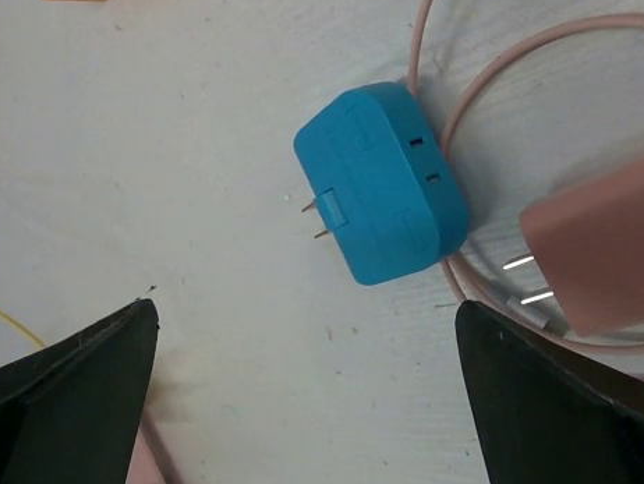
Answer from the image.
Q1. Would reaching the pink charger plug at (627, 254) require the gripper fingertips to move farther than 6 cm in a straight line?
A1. Yes.

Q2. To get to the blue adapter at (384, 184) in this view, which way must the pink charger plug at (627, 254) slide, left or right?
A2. Left.

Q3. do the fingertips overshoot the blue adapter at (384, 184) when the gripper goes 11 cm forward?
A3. Yes.

